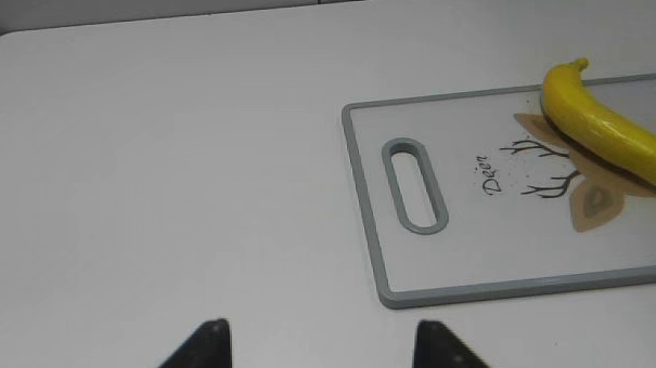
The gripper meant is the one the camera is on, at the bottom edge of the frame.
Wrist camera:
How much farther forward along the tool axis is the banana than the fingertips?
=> 12.8 inches
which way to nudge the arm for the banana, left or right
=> right
